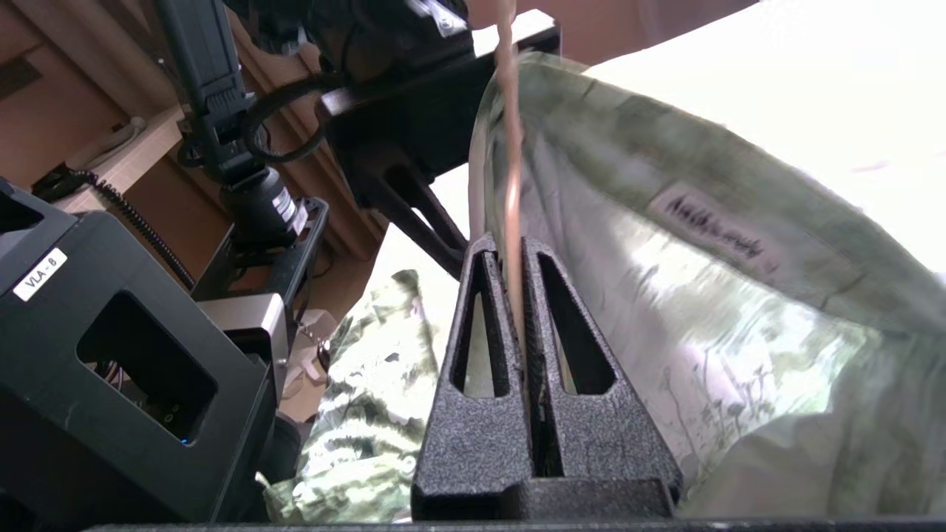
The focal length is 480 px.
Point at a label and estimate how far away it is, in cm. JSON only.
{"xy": [44, 268], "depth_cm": 30.9}
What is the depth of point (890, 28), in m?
0.486
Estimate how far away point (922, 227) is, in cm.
32.5
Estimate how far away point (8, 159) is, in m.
1.285
